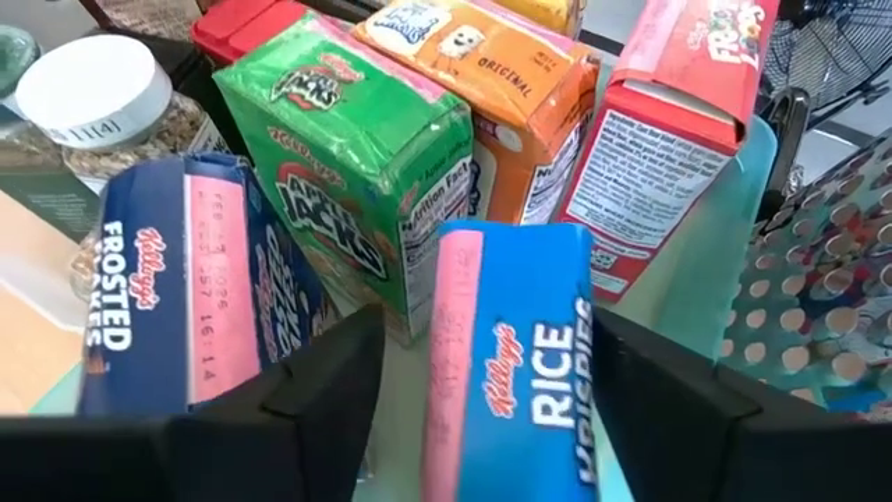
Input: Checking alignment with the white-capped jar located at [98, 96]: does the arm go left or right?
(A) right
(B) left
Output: (B) left
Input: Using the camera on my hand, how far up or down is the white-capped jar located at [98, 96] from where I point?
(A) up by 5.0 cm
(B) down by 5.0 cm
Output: (A) up by 5.0 cm
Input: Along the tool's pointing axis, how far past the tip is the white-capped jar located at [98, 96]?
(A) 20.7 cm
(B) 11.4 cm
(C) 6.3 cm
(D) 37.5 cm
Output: (C) 6.3 cm
